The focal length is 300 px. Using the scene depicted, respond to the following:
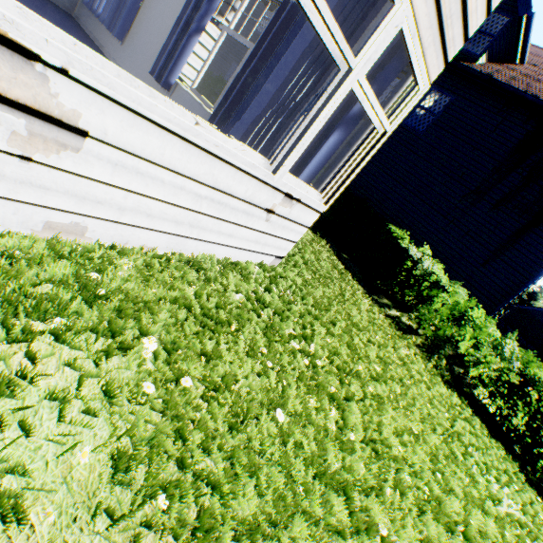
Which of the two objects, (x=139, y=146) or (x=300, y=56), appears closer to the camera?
(x=139, y=146)

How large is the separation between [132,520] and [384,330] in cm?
520

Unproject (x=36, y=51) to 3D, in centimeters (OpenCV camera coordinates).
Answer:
(-97, -91, 126)

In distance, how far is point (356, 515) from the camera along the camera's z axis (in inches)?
81.4

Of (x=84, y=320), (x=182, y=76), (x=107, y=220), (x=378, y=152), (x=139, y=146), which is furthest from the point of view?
(x=378, y=152)

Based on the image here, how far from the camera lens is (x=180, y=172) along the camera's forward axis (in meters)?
2.05

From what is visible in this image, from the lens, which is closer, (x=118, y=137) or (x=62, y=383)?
(x=62, y=383)

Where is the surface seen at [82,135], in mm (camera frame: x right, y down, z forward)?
(-970, -702, 1569)

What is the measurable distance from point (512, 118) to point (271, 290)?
11431 millimetres

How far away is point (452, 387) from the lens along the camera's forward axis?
5932 mm

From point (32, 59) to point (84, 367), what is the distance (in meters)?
1.35

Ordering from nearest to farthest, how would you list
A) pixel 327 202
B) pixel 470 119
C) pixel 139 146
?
pixel 139 146 → pixel 327 202 → pixel 470 119

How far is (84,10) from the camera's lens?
871 centimetres

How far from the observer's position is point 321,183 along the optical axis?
343 cm

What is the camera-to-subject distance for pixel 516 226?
936 cm

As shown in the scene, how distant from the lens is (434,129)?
35.9 feet

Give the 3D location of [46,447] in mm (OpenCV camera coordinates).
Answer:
(-875, 683, 1229)

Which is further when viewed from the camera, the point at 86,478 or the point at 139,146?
the point at 139,146

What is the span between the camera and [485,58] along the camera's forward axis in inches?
417

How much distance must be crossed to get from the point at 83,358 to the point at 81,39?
355 inches

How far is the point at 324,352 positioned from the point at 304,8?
108 inches

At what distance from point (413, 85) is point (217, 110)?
3.04m

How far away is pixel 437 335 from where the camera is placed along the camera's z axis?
22.7ft
